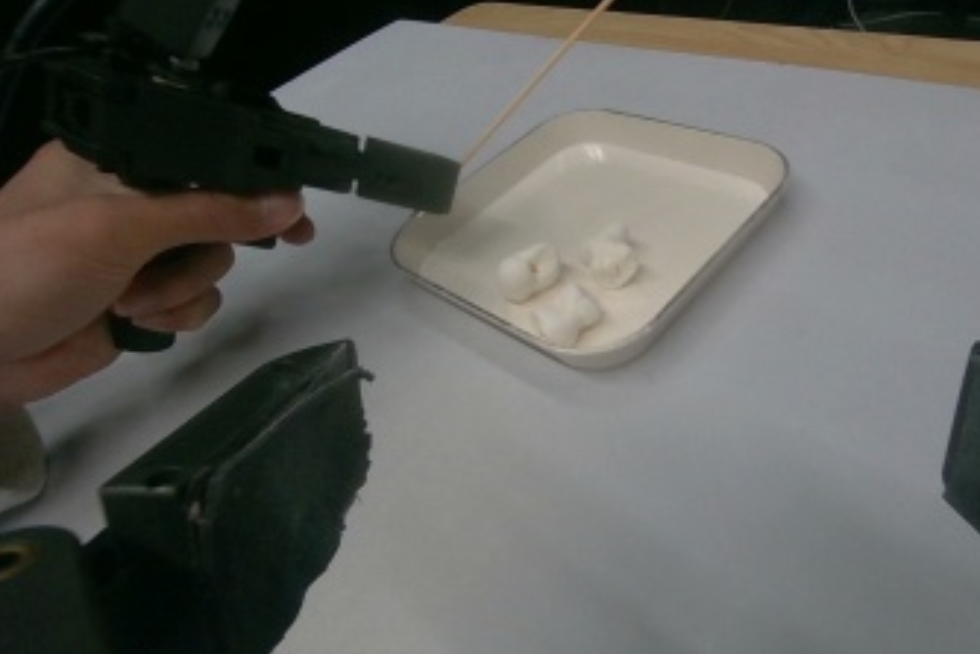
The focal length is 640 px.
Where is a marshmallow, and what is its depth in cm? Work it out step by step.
Pixel: (532, 268)
Edges: (499, 287), (557, 258)
Size in pixels = sqrt((557 - 499)^2 + (287 - 258)^2) = 65 px
Actual size: about 2.8 cm
Distance from the camera = focal length * actual size / size in pixels = 640 * 2.8 / 65 = 27.6 cm
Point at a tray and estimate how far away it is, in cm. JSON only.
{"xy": [605, 168], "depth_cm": 34.7}
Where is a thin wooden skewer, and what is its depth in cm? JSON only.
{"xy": [491, 130], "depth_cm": 40.3}
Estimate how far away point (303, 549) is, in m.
0.072
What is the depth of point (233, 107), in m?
0.223
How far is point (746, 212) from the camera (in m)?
0.296
